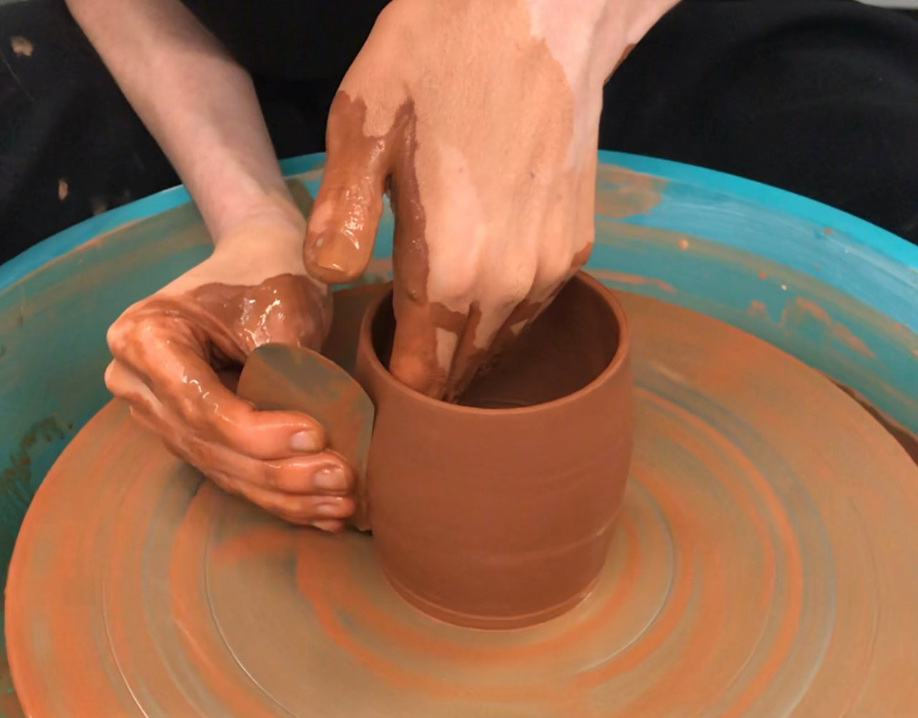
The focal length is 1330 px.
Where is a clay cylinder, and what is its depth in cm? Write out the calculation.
Pixel: (504, 465)
Opposite edges: (432, 614), (595, 281)
Size in the image = √((595 - 432)² + (614 - 281)²) = 371 px
True size ≈ 13.0 cm
Distance = focal length × true size / size in the image = 1330 × 13.0 / 371 = 46.6 cm
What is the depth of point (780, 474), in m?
0.54
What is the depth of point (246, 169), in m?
0.64
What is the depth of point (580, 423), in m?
0.45
